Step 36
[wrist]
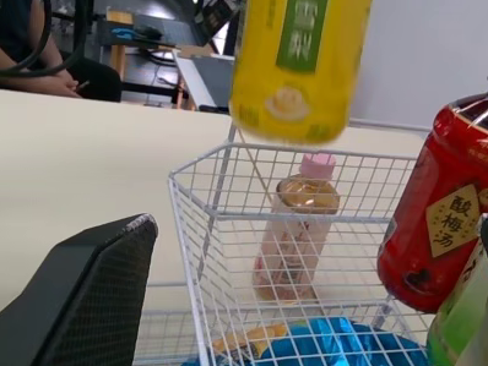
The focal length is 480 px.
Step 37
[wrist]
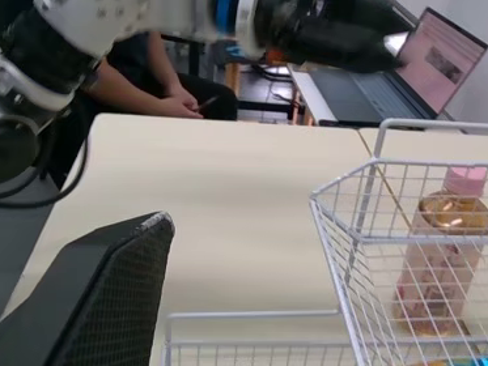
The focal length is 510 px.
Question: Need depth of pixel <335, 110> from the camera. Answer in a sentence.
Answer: Pixel <335, 110> sits about 110.1 centimetres away.

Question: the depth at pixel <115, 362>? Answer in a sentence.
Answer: I'd say 7.4 centimetres.

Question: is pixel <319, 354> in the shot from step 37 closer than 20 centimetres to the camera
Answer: no

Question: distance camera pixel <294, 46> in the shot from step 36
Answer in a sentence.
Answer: I'd say 16.3 centimetres.

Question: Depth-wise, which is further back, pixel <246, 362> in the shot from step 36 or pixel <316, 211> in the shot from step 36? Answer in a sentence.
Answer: Pixel <316, 211> in the shot from step 36 is farther.

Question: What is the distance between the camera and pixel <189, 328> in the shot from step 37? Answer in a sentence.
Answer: It's about 41.9 centimetres away.

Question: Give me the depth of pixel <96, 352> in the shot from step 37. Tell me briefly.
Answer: Looks like 6.9 centimetres.

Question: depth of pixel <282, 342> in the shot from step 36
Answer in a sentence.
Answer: The depth is 27.8 centimetres.

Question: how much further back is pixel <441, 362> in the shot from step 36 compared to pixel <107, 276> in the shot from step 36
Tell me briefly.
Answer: Roughly 15.3 centimetres farther from the camera.

